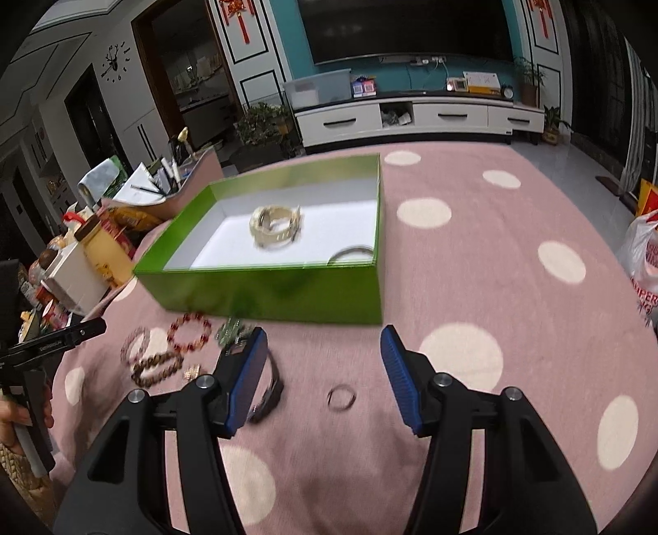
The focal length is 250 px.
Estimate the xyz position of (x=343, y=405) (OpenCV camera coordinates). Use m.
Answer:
(0.013, 0.102, 0.167)

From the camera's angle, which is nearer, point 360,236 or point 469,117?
point 360,236

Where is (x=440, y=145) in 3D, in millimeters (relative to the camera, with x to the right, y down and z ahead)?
(256, -271, 475)

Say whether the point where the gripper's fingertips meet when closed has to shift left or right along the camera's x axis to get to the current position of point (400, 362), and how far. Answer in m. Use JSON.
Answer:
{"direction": "right", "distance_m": 0.028}

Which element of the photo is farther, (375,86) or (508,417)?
(375,86)

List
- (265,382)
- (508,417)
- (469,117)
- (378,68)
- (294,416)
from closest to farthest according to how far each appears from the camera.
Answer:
(508,417), (294,416), (265,382), (469,117), (378,68)

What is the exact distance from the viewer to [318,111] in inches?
61.18

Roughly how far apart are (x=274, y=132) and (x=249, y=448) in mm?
2086

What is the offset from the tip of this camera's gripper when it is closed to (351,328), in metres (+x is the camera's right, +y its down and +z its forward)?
(0.022, 0.017, 0.085)

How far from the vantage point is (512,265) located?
215mm

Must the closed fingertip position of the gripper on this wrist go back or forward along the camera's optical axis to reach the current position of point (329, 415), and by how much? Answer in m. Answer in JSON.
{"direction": "forward", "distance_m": 0.035}

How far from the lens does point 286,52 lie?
4.801 feet

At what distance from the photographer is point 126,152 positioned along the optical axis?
212.3 cm

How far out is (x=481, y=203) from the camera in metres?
0.300

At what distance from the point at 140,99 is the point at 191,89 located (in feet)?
5.391

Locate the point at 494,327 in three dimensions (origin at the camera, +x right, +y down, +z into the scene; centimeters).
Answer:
(14.5, 5.2, 17.7)

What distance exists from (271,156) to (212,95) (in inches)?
107.85

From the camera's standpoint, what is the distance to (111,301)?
13.21 inches

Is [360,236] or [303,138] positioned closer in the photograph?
[360,236]

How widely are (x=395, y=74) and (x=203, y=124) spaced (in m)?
2.492

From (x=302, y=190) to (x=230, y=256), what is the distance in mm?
141

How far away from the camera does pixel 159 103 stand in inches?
68.80

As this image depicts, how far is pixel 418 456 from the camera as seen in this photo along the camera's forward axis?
0.413 ft

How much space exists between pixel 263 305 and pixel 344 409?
112 mm

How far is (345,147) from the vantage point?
1.774 meters

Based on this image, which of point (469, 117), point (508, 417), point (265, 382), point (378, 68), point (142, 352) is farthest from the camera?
point (378, 68)

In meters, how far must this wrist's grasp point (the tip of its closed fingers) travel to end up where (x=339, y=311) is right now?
0.075
